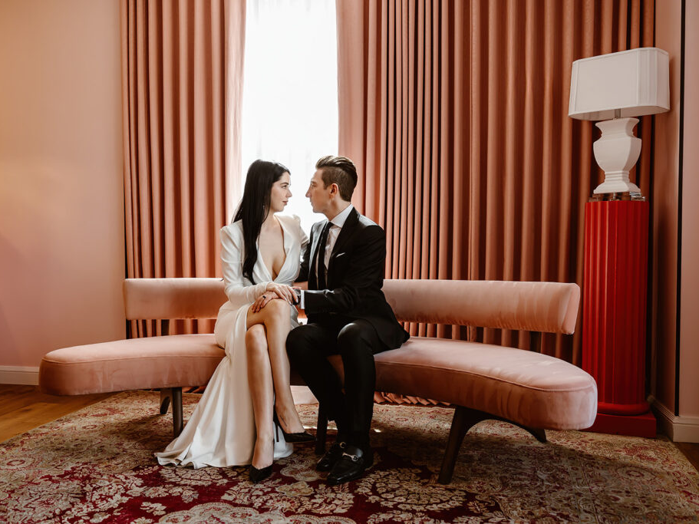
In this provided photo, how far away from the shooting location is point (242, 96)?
343 centimetres

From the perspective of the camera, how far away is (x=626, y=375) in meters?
2.61

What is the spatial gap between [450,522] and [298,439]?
1.99ft

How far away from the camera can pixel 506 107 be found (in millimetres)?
3055

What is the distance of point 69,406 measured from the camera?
3.08m

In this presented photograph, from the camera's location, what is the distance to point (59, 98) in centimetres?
363

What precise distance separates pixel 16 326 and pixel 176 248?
1.23 metres

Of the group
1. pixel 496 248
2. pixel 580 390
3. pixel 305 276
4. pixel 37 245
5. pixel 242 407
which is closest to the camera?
pixel 580 390

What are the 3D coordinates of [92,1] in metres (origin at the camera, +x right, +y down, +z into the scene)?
(-1.63, -1.65, 3.59)

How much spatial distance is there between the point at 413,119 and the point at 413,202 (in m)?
0.47

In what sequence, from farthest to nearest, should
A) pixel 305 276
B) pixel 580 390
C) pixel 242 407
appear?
pixel 305 276
pixel 242 407
pixel 580 390

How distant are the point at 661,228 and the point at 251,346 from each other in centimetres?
203

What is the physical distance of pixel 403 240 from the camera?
3.21 meters

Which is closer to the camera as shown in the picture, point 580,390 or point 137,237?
point 580,390

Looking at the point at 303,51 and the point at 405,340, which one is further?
the point at 303,51

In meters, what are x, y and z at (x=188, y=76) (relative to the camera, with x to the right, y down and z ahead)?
(-0.99, -1.14, 3.48)

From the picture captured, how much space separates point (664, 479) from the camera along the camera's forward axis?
2072mm

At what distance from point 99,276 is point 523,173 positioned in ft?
8.70

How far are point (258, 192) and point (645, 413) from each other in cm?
201

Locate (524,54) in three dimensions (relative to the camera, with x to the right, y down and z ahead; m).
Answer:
(0.92, -1.10, 3.05)

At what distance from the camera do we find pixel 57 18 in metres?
3.61

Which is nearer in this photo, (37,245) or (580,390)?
(580,390)

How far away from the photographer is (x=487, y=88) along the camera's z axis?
10.2 feet
